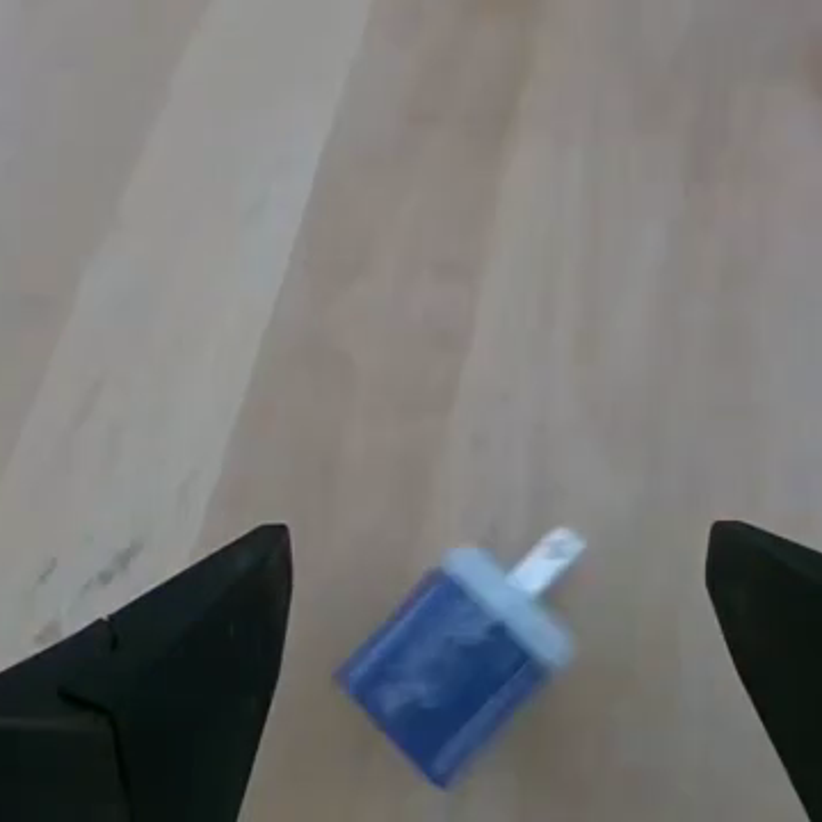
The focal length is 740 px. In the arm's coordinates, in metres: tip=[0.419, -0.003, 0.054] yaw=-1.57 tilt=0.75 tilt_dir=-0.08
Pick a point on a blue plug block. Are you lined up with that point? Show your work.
Blue plug block: at (450, 647)
Where the gripper would land if it went straight down: (477, 576)
Gap right in the image ≈ -0.005 m
Gap up in the image ≈ -0.011 m
Image right, in the arm's axes = (cos(yaw), sin(yaw)) = (cos(-1.57), sin(-1.57)) = (0.001, -1.000)
Image up, in the arm's axes = (-sin(yaw), cos(yaw)) = (1.000, 0.001)
Move = gap right · image right + gap up · image up = -0.005 · (0.001, -1.000) + (-0.011) · (1.000, 0.001) = (-0.011, 0.005) m
Target = tip + move = (0.419, -0.003) + (-0.011, 0.005) = (0.408, 0.002) m
Distance to move = √((-0.011)² + 0.005²) = 0.012 m
Lined up (within 0.02 m)? 0.012 < 0.02, so yes
